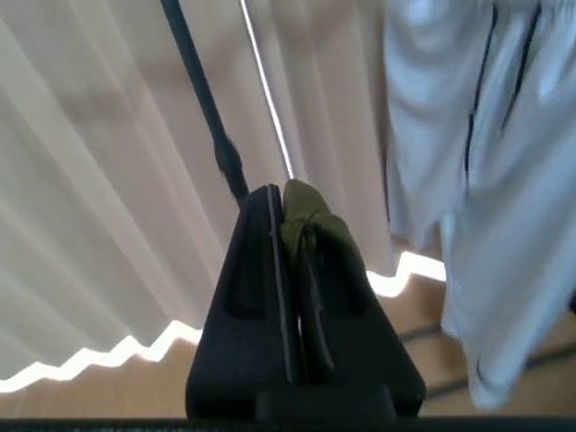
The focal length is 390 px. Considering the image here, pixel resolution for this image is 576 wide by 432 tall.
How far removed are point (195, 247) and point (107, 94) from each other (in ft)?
1.375

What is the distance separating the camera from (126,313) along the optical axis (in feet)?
3.540

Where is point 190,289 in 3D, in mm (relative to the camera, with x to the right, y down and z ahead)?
(-273, 204, 1053)

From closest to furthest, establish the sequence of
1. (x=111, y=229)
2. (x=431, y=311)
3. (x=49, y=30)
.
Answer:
1. (x=49, y=30)
2. (x=111, y=229)
3. (x=431, y=311)

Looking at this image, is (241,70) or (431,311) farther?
(431,311)

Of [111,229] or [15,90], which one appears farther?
[111,229]

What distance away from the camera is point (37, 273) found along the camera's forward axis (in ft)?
2.945

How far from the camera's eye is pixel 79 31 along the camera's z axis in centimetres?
58.4

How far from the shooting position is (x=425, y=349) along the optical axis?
3.532 ft

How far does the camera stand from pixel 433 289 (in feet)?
3.901

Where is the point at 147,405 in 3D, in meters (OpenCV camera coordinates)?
(-0.425, 0.570, 1.123)

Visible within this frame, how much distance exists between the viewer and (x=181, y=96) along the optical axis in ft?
2.294

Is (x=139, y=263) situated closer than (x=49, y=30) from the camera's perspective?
No

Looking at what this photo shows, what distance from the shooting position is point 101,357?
4.016 ft

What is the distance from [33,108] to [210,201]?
15.21 inches

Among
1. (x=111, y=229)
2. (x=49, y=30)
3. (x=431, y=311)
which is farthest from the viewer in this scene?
(x=431, y=311)

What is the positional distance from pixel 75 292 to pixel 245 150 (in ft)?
1.993

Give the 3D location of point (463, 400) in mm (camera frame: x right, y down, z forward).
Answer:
(425, 450, 979)

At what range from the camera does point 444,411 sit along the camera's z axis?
0.984m

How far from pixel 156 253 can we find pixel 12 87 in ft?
1.552

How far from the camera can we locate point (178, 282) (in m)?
1.025

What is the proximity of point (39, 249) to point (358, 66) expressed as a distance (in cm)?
79.9

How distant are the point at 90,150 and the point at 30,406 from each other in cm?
100.4
